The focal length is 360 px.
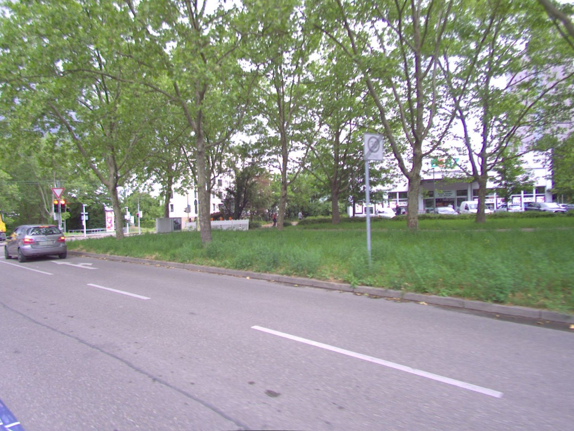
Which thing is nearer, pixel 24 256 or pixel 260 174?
pixel 24 256

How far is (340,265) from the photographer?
880 centimetres

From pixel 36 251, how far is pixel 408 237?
15.3 m

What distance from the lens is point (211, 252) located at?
36.3ft

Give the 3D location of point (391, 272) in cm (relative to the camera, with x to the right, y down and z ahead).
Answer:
(216, 114, 753)

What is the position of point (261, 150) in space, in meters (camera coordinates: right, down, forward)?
(-2.36, -5.71, 32.21)

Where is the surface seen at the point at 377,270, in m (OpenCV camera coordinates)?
(1.89, 1.11, 7.61)

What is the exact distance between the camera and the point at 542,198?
46593 millimetres

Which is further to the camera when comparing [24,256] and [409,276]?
[24,256]

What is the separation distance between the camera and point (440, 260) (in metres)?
7.07

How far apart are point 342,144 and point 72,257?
20.5 m

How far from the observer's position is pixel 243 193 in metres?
35.9

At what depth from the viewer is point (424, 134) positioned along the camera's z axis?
1595 centimetres

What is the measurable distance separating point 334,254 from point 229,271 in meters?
2.98

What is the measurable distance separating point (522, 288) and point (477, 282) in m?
0.63

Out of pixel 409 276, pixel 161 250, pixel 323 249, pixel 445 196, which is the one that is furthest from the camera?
pixel 445 196

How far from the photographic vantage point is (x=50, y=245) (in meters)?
15.1

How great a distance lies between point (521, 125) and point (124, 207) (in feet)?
225

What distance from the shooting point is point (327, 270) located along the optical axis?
831cm

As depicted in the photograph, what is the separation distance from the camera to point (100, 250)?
16.3 meters

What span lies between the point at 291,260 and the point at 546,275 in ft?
16.1

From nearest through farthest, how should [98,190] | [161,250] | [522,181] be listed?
[161,250] < [522,181] < [98,190]

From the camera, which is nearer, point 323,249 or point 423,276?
point 423,276
